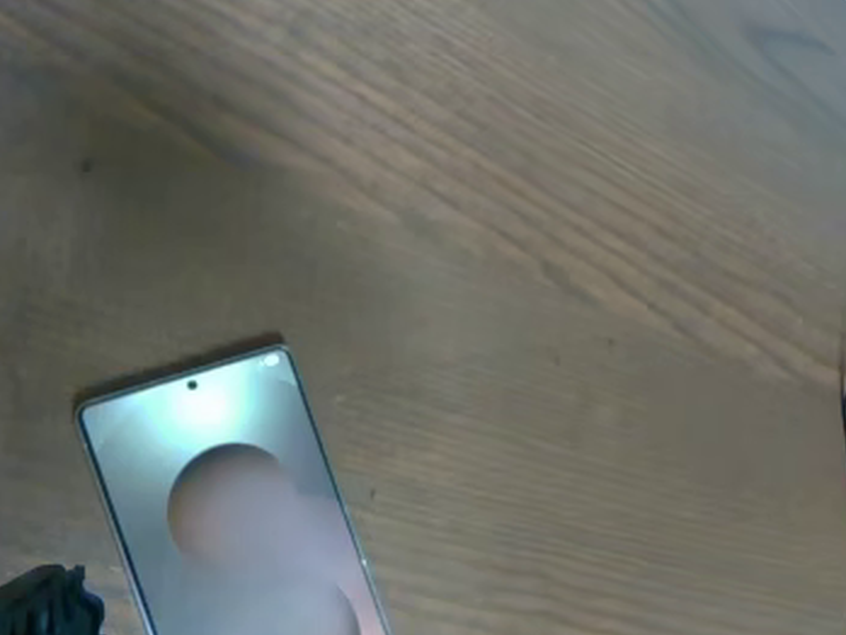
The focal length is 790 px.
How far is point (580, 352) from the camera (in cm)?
39.9
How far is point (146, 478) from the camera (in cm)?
26.6
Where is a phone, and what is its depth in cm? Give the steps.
Position in the image: (241, 553)
Edges: (144, 616), (357, 543)
Apparent size = √((357 - 144)² + (616 - 543)²) = 225 px
Physical size ≈ 7.7 cm
Depth = focal length · physical size / apparent size = 790 · 7.7 / 225 = 27.0 cm
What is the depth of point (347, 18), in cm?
36.0
